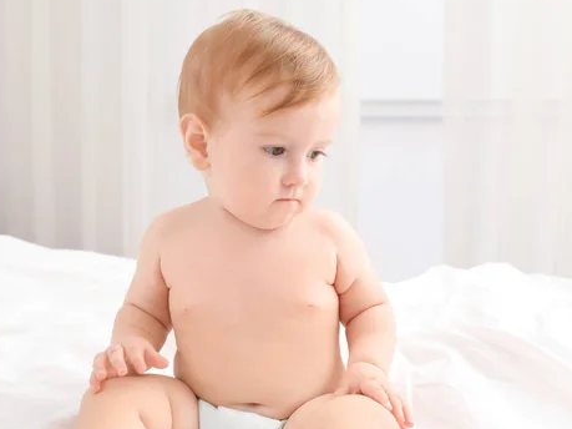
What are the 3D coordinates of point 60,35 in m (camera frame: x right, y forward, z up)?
(-0.63, 2.63, 0.50)

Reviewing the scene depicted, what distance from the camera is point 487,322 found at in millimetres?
1387

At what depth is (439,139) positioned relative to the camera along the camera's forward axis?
2.73 meters

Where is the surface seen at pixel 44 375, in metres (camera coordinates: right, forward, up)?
(-0.31, 1.22, -0.21)

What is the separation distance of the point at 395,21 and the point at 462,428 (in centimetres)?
181

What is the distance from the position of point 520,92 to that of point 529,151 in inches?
6.2

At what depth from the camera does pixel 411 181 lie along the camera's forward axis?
279cm

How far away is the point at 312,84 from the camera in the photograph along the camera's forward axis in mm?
958

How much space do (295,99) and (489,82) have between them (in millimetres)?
1670

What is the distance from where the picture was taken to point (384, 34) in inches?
106

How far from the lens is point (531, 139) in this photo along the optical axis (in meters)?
2.51

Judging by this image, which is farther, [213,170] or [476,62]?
[476,62]

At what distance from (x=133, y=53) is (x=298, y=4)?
1.57 ft

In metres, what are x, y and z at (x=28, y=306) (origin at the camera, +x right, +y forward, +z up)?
(-0.41, 1.52, -0.15)

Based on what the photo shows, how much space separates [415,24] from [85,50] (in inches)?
36.7

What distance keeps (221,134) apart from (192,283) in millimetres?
170

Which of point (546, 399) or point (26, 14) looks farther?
point (26, 14)

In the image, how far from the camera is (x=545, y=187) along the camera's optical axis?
2536 mm

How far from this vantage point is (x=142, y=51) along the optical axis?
2.61 meters

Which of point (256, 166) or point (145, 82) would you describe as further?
point (145, 82)

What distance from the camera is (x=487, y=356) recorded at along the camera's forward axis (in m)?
1.27
